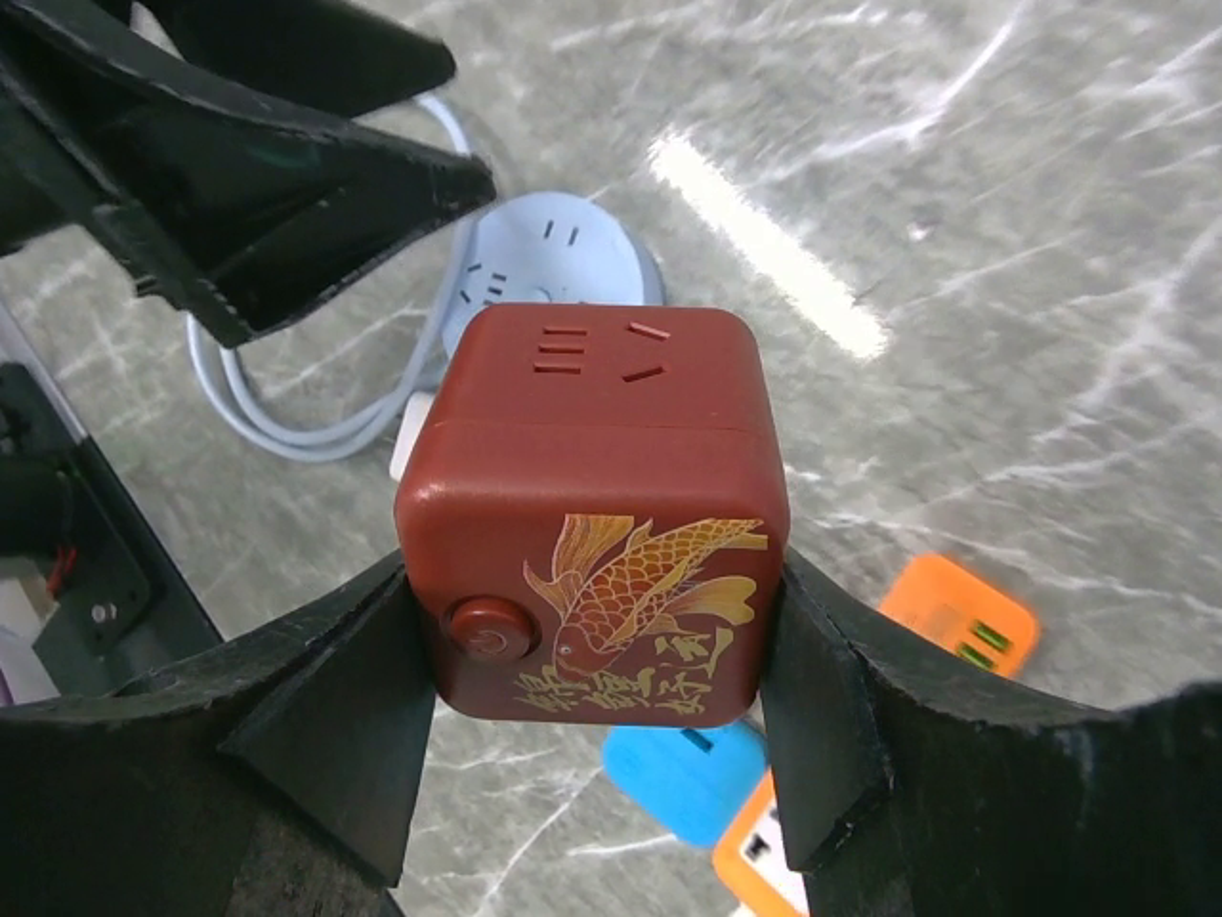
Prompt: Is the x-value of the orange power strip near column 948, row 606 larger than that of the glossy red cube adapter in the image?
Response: yes

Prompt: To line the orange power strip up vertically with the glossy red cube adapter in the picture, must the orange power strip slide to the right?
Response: no

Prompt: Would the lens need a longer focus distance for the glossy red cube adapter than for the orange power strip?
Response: no

